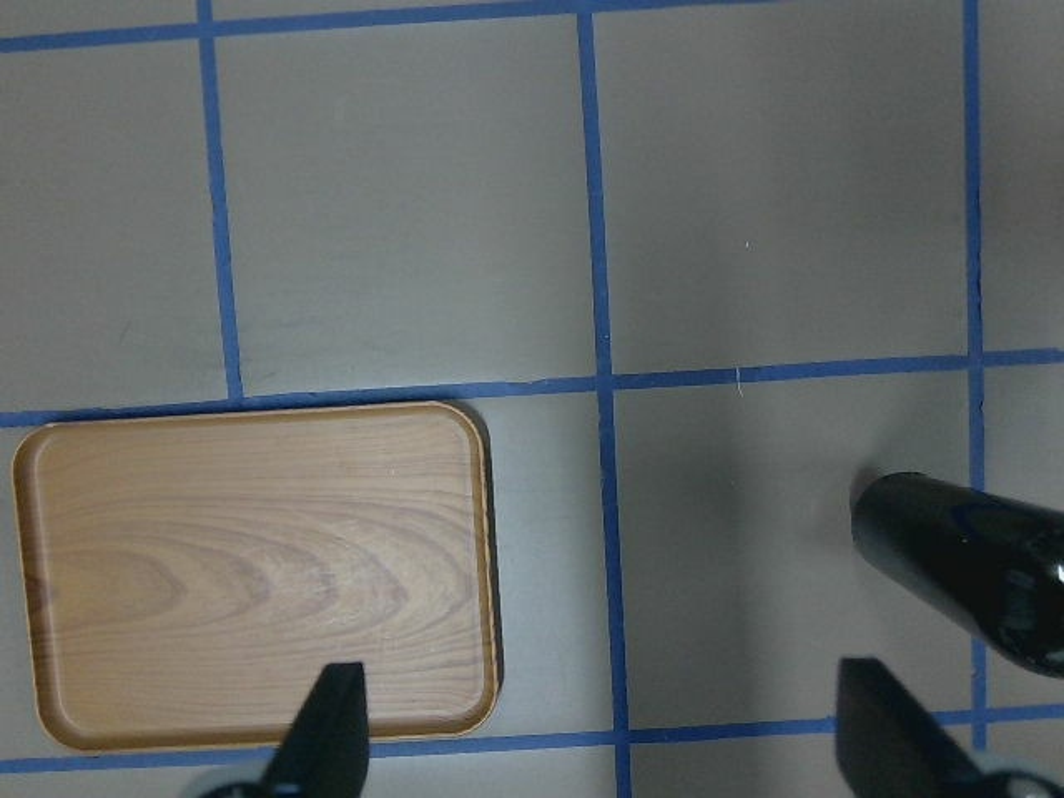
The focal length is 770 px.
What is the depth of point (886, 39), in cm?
48.9
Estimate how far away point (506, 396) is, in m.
0.507
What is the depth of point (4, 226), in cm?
50.1
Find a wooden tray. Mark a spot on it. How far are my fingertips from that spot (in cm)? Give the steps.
Where the fingertips would meet: pixel (596, 677), depth ≈ 16.0 cm
Wooden tray: pixel (211, 557), depth ≈ 51.4 cm
Ahead = object depth - fingertip depth = 51.4 - 16.0 = 35.4 cm
Right of the fingertips ≈ -23.1 cm
Down from the fingertips ≈ 4.9 cm
Straight-line distance = sqrt(ahead^2 + right^2 + down^2) = sqrt(35.4^2 + (-23.1)^2 + 4.9^2) = 42.6 cm
